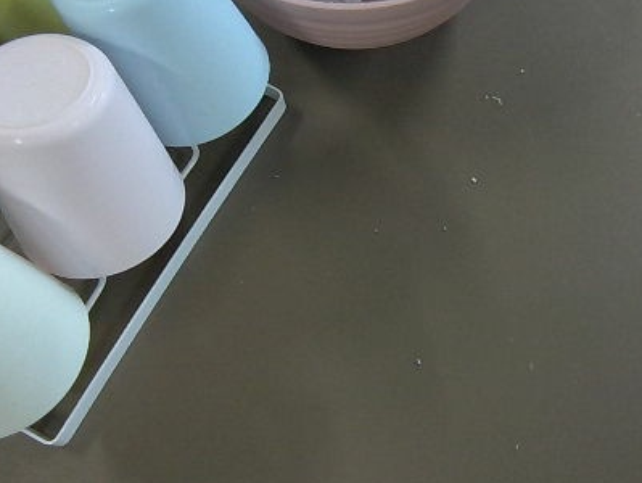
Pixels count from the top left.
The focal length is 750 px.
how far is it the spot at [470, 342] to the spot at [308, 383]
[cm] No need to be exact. about 9cm
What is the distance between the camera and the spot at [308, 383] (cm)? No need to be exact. about 40cm
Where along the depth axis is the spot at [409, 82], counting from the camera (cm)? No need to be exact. about 46cm
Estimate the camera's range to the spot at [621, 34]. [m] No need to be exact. about 0.45m
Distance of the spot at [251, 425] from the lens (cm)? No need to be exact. about 40cm
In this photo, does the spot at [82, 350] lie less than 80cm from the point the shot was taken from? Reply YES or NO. YES
